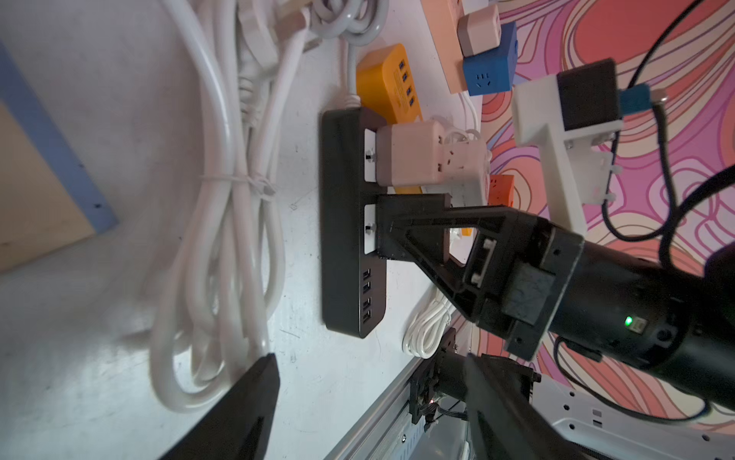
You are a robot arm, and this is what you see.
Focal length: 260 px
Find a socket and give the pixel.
(342, 239)
